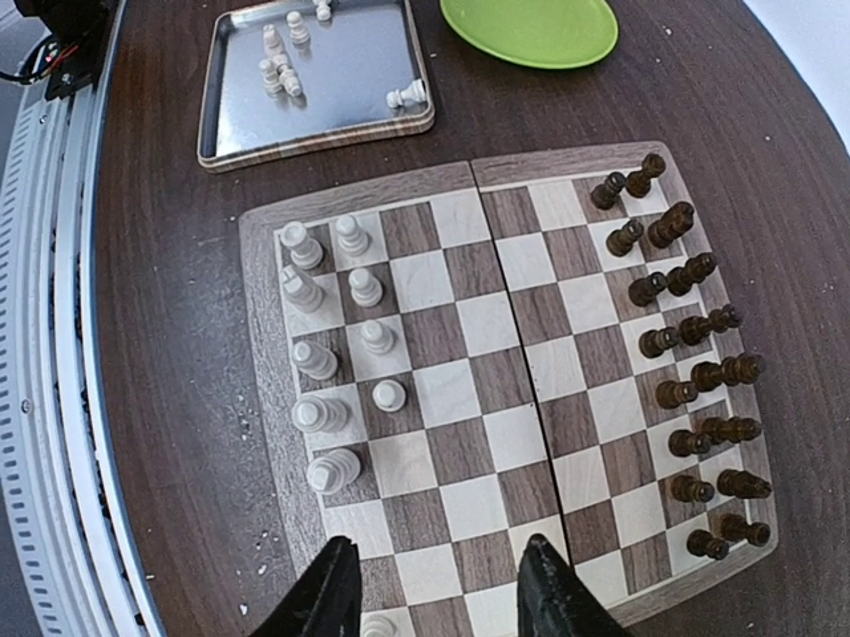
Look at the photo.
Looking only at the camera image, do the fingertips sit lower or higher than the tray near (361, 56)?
Lower
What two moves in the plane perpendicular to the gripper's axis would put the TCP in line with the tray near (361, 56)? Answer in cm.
Left by 5.7cm / up by 14.7cm
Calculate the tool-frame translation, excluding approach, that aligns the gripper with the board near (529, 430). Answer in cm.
Right by 4.8cm / down by 5.7cm
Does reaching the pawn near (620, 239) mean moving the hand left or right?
Right
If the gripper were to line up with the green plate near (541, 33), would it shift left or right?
Right
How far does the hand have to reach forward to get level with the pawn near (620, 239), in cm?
17.0cm
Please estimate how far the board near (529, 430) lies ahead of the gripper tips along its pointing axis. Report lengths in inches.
4.7in
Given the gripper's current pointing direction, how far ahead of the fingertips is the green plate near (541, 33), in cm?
31.8cm
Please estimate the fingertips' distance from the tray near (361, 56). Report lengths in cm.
33.8cm
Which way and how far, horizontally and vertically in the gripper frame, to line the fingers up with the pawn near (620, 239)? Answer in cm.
Right by 10.3cm / up by 3.1cm
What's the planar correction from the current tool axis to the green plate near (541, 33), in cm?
Right by 8.7cm / up by 17.3cm
